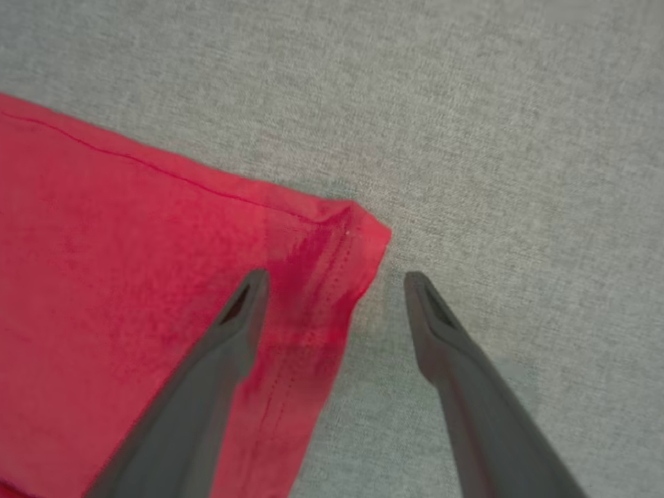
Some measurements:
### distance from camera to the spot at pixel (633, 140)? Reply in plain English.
The photo places the spot at pixel (633, 140) at a depth of 0.133 metres.

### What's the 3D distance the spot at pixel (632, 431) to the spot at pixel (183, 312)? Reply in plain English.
From the spot at pixel (632, 431) to the spot at pixel (183, 312) it is 0.193 metres.

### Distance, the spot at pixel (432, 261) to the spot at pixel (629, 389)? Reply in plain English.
Straight-line distance, the spot at pixel (432, 261) to the spot at pixel (629, 389): 0.101 metres.

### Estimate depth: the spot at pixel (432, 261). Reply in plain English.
The spot at pixel (432, 261) lies at roughly 0.132 metres from the camera.

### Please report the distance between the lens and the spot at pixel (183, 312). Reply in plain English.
In camera coordinates, the spot at pixel (183, 312) has a depth of 0.127 metres.

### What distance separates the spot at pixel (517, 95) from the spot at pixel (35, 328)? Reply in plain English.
The spot at pixel (35, 328) lies at a distance from the spot at pixel (517, 95) of about 0.208 metres.

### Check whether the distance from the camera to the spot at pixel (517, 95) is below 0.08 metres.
No.

